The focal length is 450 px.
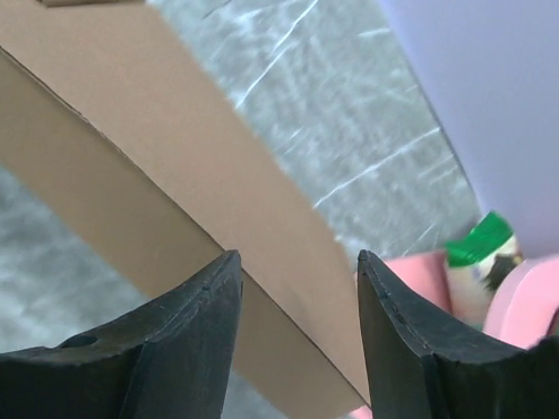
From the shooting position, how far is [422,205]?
56.7 centimetres

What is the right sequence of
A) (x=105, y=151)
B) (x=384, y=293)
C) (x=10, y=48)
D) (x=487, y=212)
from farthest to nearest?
1. (x=487, y=212)
2. (x=105, y=151)
3. (x=10, y=48)
4. (x=384, y=293)

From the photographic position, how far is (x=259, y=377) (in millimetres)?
246

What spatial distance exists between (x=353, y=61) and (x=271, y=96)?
0.434ft

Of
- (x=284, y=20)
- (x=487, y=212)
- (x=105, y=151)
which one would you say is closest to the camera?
(x=105, y=151)

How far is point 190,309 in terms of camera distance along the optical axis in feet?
0.312

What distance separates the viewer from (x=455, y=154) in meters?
0.618

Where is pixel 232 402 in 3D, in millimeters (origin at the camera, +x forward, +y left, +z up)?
(395, 41, -169)

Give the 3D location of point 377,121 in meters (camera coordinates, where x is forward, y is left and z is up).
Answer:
(0.527, -0.118, 0.105)

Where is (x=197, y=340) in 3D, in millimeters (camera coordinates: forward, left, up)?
(96, 17, -28)

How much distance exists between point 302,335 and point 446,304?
363mm

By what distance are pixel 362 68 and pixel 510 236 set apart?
28.2 cm

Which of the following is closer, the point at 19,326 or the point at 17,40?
the point at 17,40

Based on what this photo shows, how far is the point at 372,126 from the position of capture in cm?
52.1

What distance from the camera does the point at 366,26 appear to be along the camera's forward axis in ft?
1.723

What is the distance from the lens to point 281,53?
450 millimetres

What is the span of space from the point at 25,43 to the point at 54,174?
0.050 m

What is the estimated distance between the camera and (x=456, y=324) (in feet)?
0.273

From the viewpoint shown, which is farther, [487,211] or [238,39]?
[487,211]

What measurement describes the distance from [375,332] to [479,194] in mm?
613

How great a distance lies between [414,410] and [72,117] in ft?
0.529

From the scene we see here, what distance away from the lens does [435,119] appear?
0.595 m

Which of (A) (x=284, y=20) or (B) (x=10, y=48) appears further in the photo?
(A) (x=284, y=20)
